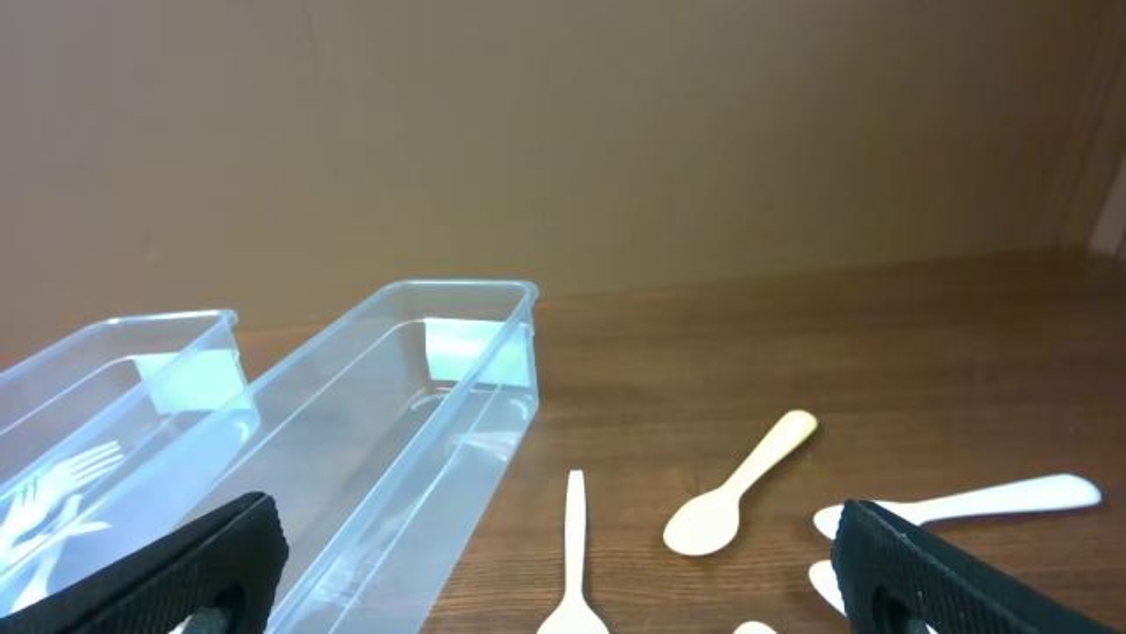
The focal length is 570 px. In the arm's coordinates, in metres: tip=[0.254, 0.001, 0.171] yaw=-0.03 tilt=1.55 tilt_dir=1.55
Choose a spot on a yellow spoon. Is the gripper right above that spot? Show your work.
Yellow spoon: at (739, 485)
Spot straight below the gripper: below the image
Offset right in the image ≈ 0.086 m
Offset up in the image ≈ 0.188 m
Image right, in the arm's axes = (cos(yaw), sin(yaw)) = (cos(-0.03), sin(-0.03)) = (1.000, -0.030)
Image up, in the arm's axes = (-sin(yaw), cos(yaw)) = (0.030, 1.000)
Move = offset right × image right + offset up × image up = 0.086 × (1.000, -0.030) + 0.188 × (0.030, 1.000) = (0.092, 0.185) m
Goal = tip + move = (0.254, 0.001) + (0.092, 0.185) = (0.346, 0.186) m
Distance to move = √(0.092² + 0.185²) = 0.207 m
Lined up (within 0.02 m)? 0.207 ≥ 0.02, so no
